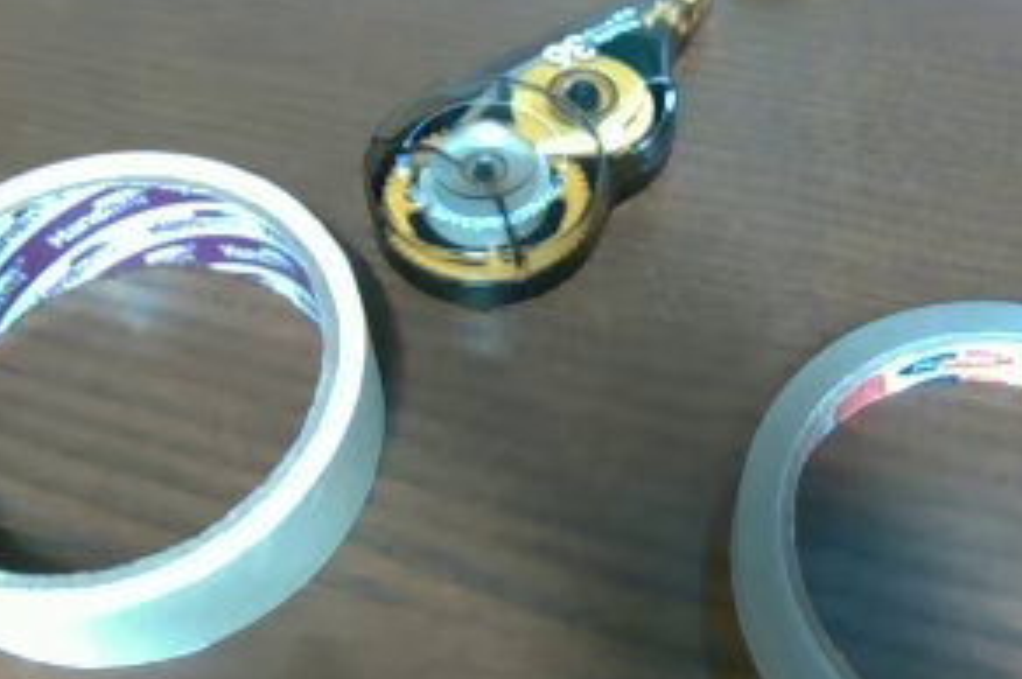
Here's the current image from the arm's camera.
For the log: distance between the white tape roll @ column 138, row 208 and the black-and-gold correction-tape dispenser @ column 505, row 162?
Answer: 7.0 centimeters
